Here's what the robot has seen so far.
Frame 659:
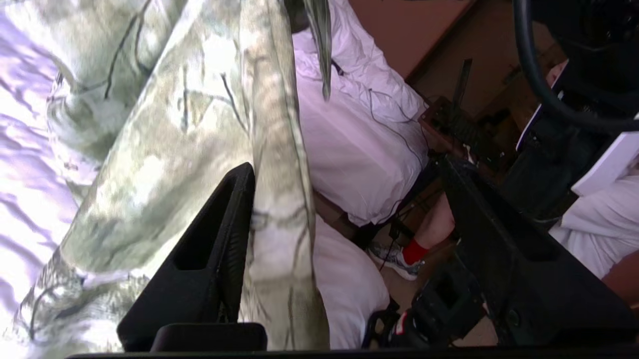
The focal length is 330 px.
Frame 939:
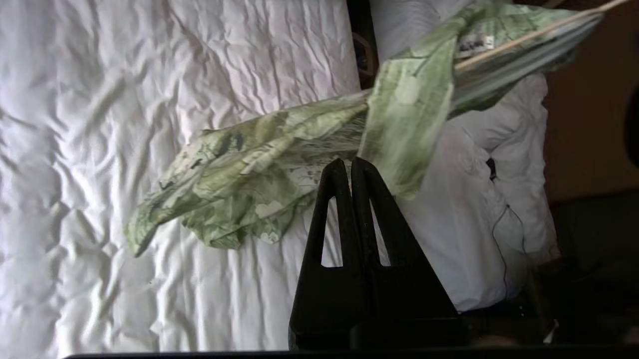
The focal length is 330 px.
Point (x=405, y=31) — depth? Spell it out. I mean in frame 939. One hundred forty-six centimetres
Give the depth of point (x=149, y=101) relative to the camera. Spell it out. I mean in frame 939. Fifty-nine centimetres
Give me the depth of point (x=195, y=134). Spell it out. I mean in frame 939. Sixty-three centimetres
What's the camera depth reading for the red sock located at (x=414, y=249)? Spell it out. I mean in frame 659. One hundred fifty-six centimetres
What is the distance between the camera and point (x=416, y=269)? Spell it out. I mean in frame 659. One hundred sixty-one centimetres
